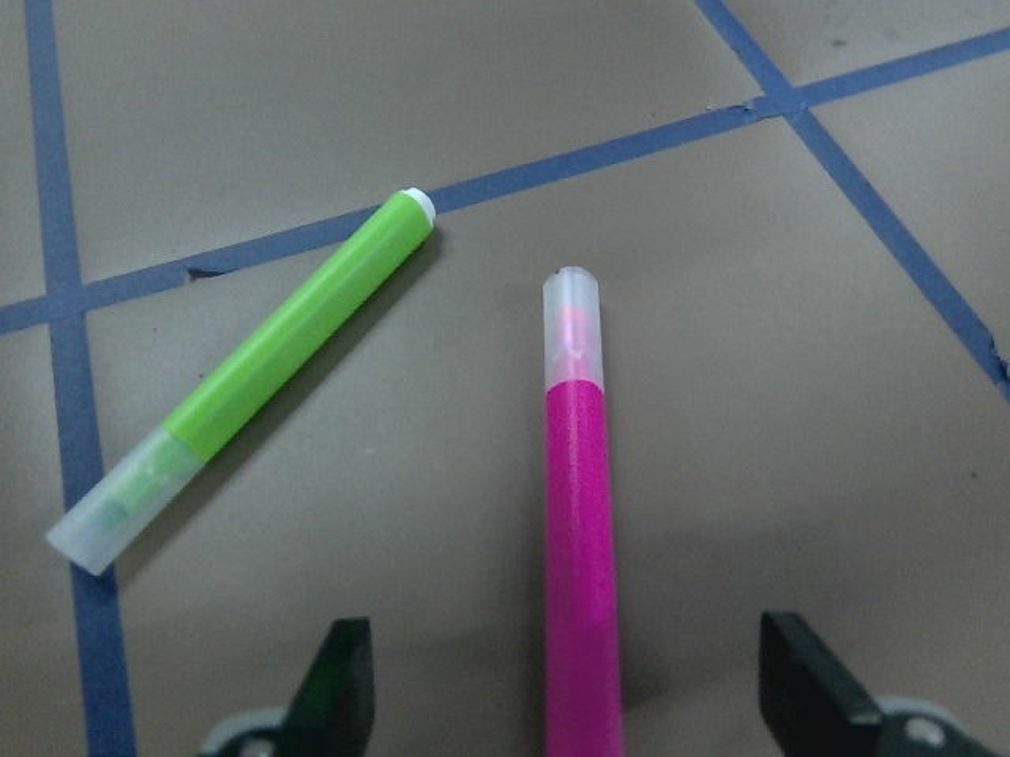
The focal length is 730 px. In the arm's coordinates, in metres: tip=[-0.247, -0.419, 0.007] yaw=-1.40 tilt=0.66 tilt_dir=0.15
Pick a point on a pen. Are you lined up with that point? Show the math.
Pen: pixel (97, 529)
Where the gripper would land if lowered vertically: (562, 642)
Gap right in the picture ≈ -0.108 m
Gap up in the picture ≈ 0.027 m
Picture right, in the arm's axes = (cos(yaw), sin(yaw)) = (cos(-1.40), sin(-1.40)) = (0.170, -0.985)
Picture up, in the arm's axes = (-sin(yaw), cos(yaw)) = (0.985, 0.170)
Move = gap right * picture right + gap up * picture up = -0.108 * (0.170, -0.985) + 0.027 * (0.985, 0.170) = (0.008, 0.111) m
New position = tip + move = (-0.247, -0.419) + (0.008, 0.111) = (-0.239, -0.308) m
Length of the move = sqrt(0.008^2 + 0.111^2) = 0.111 m
Lined up (within 0.02 m)? 0.111 >= 0.02, so no
